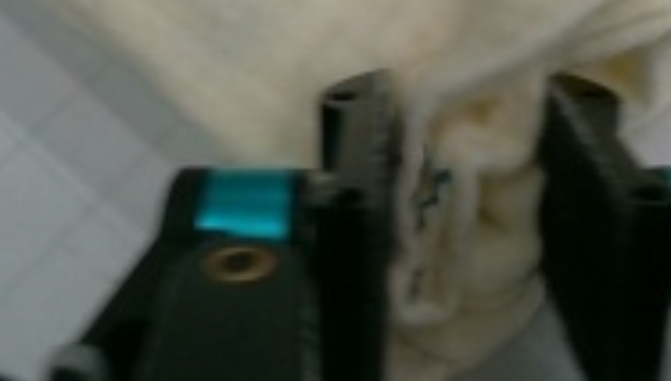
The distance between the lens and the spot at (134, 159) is 12.6 centimetres.
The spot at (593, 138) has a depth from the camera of 7.6 centimetres.
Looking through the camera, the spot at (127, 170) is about 12.5 centimetres away.
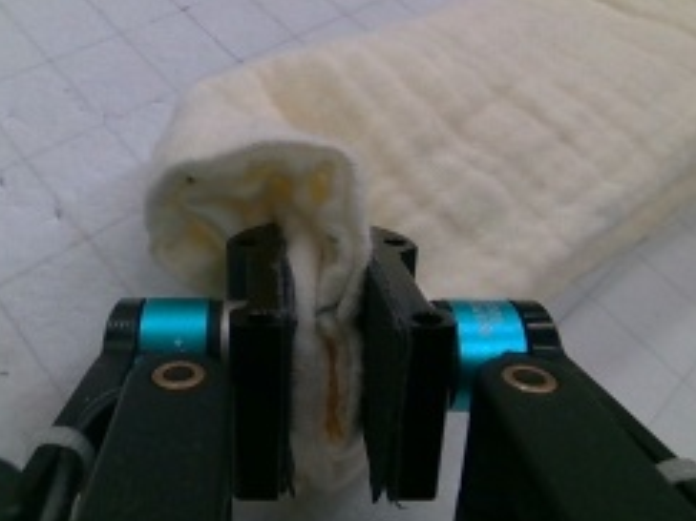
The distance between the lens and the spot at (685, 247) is 16.2 centimetres.
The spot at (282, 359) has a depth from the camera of 7.5 centimetres.
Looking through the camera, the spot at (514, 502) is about 6.4 centimetres away.
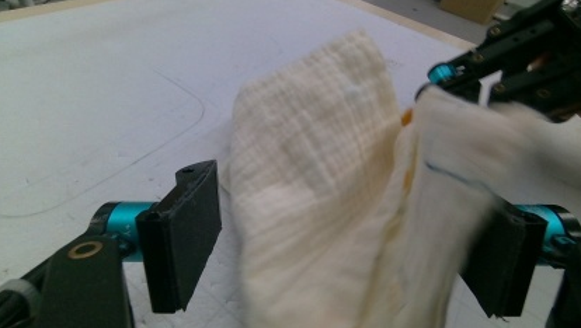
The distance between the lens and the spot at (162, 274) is 7.1 centimetres.
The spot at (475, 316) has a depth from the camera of 15.7 centimetres.
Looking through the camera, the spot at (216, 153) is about 21.0 centimetres away.
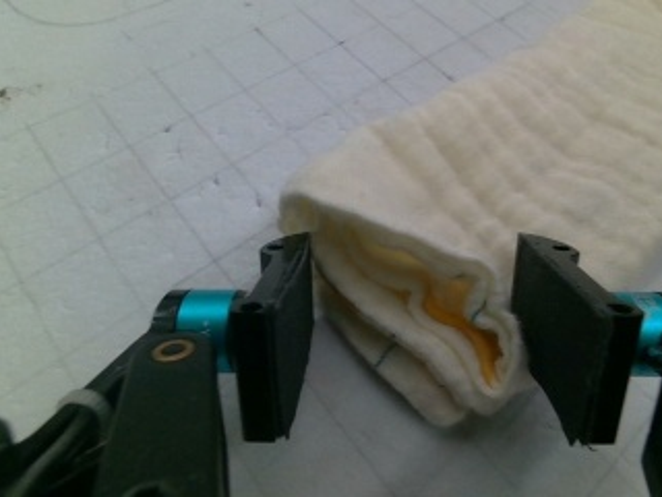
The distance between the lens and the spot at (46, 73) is 15.3 centimetres.
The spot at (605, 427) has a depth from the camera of 6.2 centimetres.
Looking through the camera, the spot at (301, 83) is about 15.1 centimetres away.
